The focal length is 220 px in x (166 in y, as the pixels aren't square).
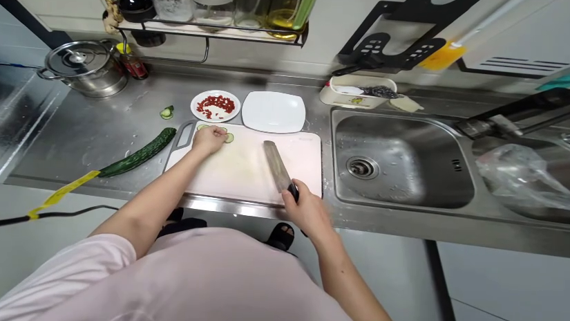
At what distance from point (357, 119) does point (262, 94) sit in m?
0.505

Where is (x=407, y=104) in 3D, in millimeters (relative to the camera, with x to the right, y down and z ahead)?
(363, -234, 779)

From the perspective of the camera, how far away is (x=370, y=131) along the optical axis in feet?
3.084

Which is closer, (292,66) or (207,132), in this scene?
(207,132)

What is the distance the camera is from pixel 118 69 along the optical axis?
490 millimetres

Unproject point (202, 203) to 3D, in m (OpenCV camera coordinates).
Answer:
(-0.206, 0.145, 0.542)

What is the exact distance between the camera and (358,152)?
921 millimetres

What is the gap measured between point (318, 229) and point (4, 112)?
0.918 m

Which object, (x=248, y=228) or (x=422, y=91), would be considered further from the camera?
(x=248, y=228)

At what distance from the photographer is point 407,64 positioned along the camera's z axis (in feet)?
1.916

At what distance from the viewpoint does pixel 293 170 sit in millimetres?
601

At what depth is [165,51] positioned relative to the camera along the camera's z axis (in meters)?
0.511

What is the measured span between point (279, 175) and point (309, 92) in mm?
388

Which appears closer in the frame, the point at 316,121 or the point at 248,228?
the point at 316,121

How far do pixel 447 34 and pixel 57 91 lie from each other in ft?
3.431

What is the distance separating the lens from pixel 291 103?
2.080ft

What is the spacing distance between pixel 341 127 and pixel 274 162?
0.446 meters

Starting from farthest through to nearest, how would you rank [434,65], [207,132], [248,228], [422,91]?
[248,228], [422,91], [434,65], [207,132]

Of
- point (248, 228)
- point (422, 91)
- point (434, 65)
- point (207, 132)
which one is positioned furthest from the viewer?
point (248, 228)

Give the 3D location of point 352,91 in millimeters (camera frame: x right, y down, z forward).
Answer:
(178, -253, 641)

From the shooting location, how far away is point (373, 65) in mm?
554

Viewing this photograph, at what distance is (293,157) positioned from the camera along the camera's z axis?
613 mm

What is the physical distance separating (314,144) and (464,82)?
0.489 m
